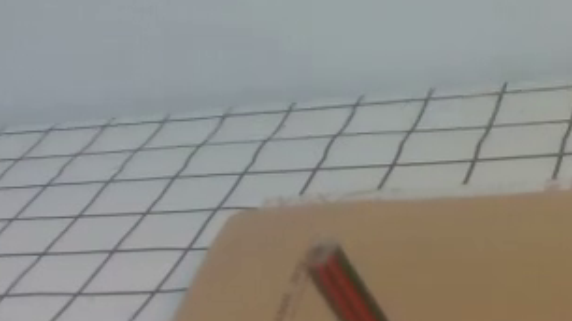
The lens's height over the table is 29.0 centimetres.
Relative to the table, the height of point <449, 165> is 0.0 centimetres.
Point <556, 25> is 3.3 centimetres above the table.
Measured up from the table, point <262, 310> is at 2.6 centimetres.
